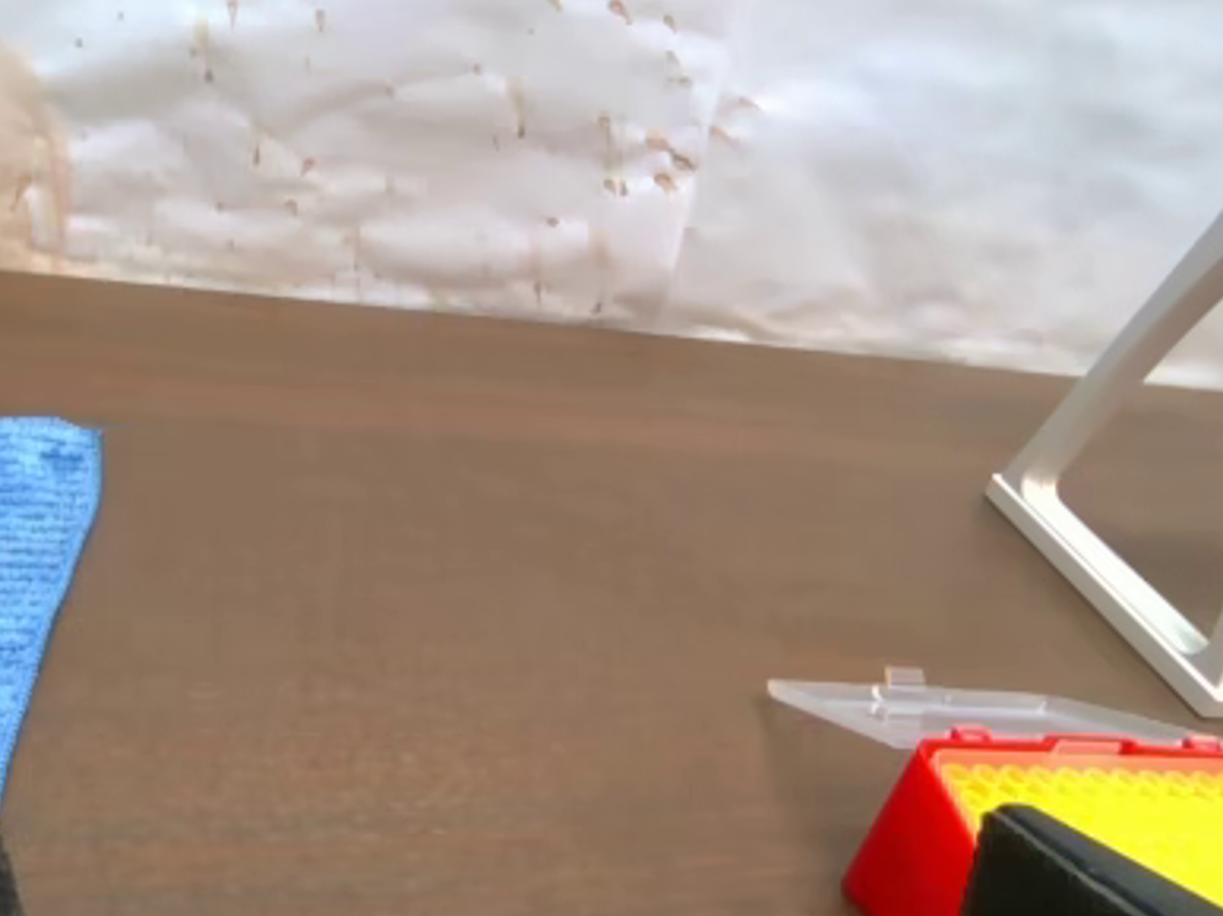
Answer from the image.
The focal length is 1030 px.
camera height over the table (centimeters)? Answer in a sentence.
The camera is at 24.9 centimeters.
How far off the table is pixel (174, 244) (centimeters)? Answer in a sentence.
Its height is 2.2 centimeters.
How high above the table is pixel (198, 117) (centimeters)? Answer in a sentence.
It's 9.3 centimeters up.
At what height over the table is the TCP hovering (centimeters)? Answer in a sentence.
The tips are 16.7 centimeters up.
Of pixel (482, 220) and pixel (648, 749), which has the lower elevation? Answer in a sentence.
Pixel (648, 749) is lower.
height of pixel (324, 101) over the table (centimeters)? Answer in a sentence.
It's 11.0 centimeters up.
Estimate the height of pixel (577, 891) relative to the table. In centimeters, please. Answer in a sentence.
Its height is 0.0 centimeters.
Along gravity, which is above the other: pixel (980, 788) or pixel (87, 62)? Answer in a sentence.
It's pixel (87, 62).
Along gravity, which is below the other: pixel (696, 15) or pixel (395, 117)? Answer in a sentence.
Pixel (395, 117) is lower.
